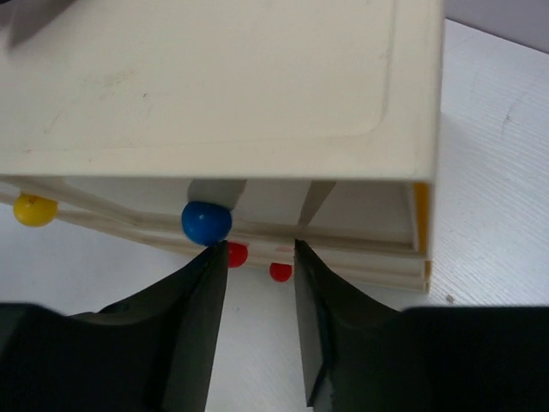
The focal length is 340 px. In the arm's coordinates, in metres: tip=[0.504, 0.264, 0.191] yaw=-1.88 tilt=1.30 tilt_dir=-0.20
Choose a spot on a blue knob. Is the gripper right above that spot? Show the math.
Blue knob: at (207, 221)
Spot straight below the gripper: (260, 248)
Gap right in the image ≈ -0.007 m
Gap up in the image ≈ 0.002 m
Image right, in the arm's axes = (cos(yaw), sin(yaw)) = (cos(-1.88), sin(-1.88)) = (-0.304, -0.953)
Image up, in the arm's axes = (-sin(yaw), cos(yaw)) = (0.953, -0.304)
Move = gap right · image right + gap up · image up = -0.007 · (-0.304, -0.953) + 0.002 · (0.953, -0.304) = (0.004, 0.006) m
Target = tip + move = (0.504, 0.264) + (0.004, 0.006) = (0.508, 0.270) m
Length of the move = √(0.004² + 0.006²) = 0.007 m
Lined up (within 0.02 m)? 0.007 < 0.02, so yes
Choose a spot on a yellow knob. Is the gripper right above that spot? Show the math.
Yellow knob: at (34, 209)
Spot straight below the gripper: (260, 248)
Gap right in the image ≈ -0.115 m
Gap up in the image ≈ 0.024 m
Image right, in the arm's axes = (cos(yaw), sin(yaw)) = (cos(-1.88), sin(-1.88)) = (-0.304, -0.953)
Image up, in the arm's axes = (-sin(yaw), cos(yaw)) = (0.953, -0.304)
Move = gap right · image right + gap up · image up = -0.115 · (-0.304, -0.953) + 0.024 · (0.953, -0.304) = (0.058, 0.102) m
Target = tip + move = (0.504, 0.264) + (0.058, 0.102) = (0.562, 0.366) m
Length of the move = √(0.058² + 0.102²) = 0.117 m
Lined up (within 0.02 m)? 0.117 ≥ 0.02, so no
